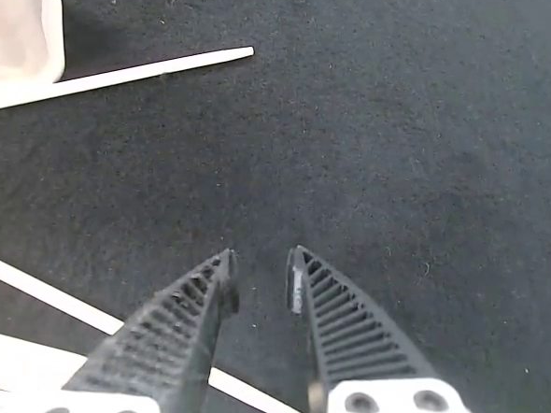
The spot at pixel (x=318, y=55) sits 22.2 cm from the camera.
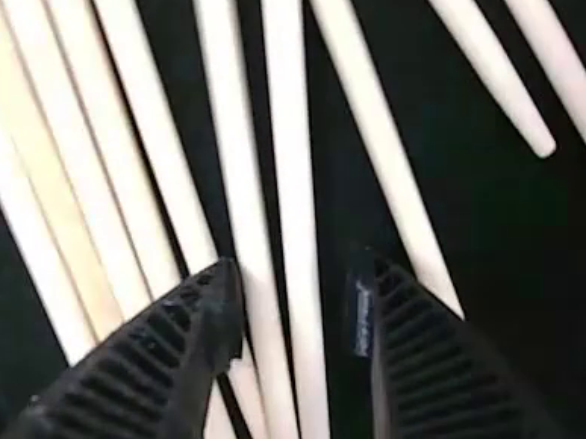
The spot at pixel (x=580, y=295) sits 14.1 cm from the camera.
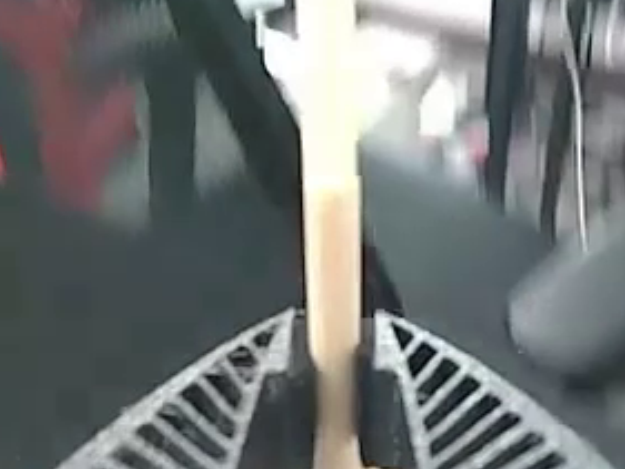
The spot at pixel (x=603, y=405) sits 45.4 cm from the camera.
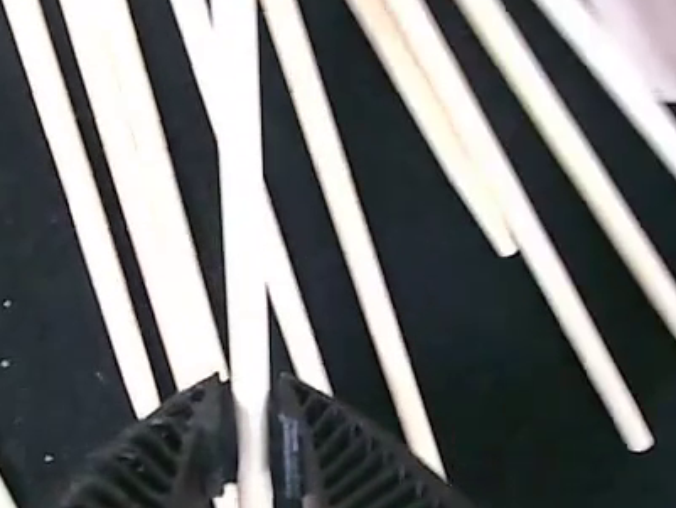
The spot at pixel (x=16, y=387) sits 15.6 cm from the camera.
